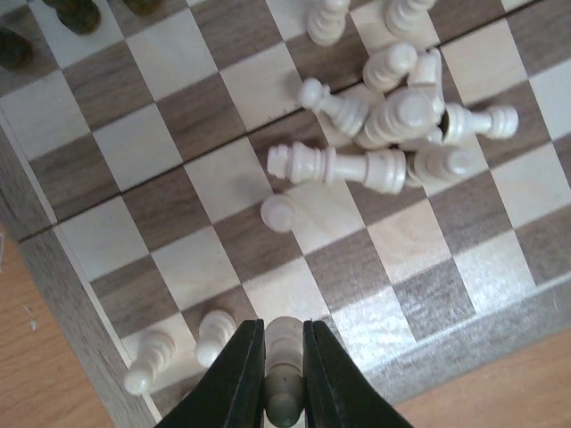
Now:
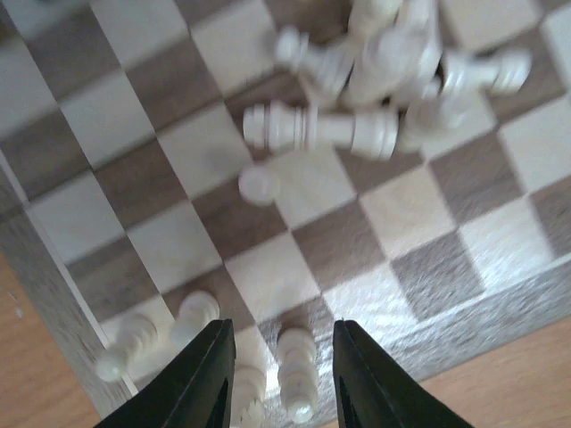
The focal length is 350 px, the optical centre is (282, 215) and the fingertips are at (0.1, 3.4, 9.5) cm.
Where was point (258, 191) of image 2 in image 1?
[278, 219]
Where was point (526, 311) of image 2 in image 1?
[511, 332]
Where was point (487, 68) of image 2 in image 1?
[482, 119]
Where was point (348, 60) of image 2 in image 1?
[364, 108]
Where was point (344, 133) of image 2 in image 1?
[358, 171]
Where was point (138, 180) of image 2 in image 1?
[165, 205]
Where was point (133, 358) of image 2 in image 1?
[156, 372]
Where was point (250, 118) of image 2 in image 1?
[274, 153]
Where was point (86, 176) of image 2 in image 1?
[115, 200]
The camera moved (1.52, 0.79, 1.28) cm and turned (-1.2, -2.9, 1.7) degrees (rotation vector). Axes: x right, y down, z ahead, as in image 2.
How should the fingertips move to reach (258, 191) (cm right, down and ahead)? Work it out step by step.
Match in image 1: (278, 219)
Lens distortion: small
Corrected for the turn = (278, 219) rotated by (1.2, 2.9, -1.7) degrees = (296, 212)
Parallax in x = 296 - 258 = 38 px
Pixels from centre = 296 - 282 = 14 px
Depth = (focal length * move right - pixels from centre * move ahead) / parallax = (350 * 1.52 - 14 * 1.28) / 38 = (532 - 17.92) / 38 = 514.08 / 38 = 13.5 cm
Right of the camera = (x - centre x) * depth / focal length = (258 - 282) * 13.5 / 350 = -0.9 cm
Down from the camera = (y - centre y) * depth / focal length = (191 - 215) * 13.5 / 350 = -0.9 cm
Offset = (right, down, depth) - fingertips = (-0.9, -0.9, 13.5) - (0.1, 3.4, 9.5) = (-1.0, -4.3, 4.0) cm
Between the fingers? no
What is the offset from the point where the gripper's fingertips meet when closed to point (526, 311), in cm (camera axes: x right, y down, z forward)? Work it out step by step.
Match in image 1: (511, 332)
Lens distortion: small
Corrected for the turn = (511, 332) rotated by (1.2, 2.9, -1.7) degrees = (539, 321)
Parallax in x = 539 - 526 = 13 px
Pixels from centre = 539 - 282 = 257 px
Depth = (focal length * move right - pixels from centre * move ahead) / parallax = (350 * 1.52 - 257 * 1.28) / 13 = (532 - 328.96) / 13 = 203.04 / 13 = 15.6 cm
Right of the camera ~ 11.1 cm
Down from the camera ~ 4.3 cm
Offset = (right, down, depth) - fingertips = (11.1, 4.3, 15.6) - (0.1, 3.4, 9.5) = (11.0, 0.9, 6.1) cm
Between the fingers? no
